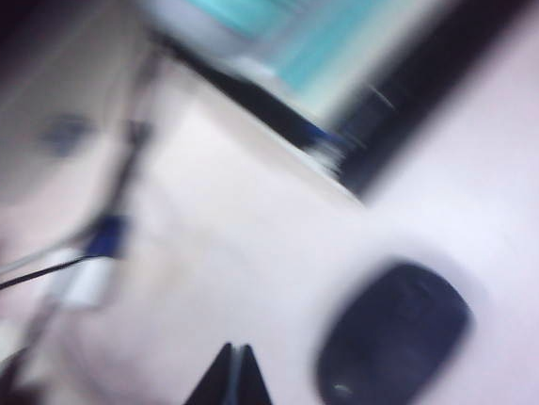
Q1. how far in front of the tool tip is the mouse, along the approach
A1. 9.4 cm

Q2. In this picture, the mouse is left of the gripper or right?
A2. right

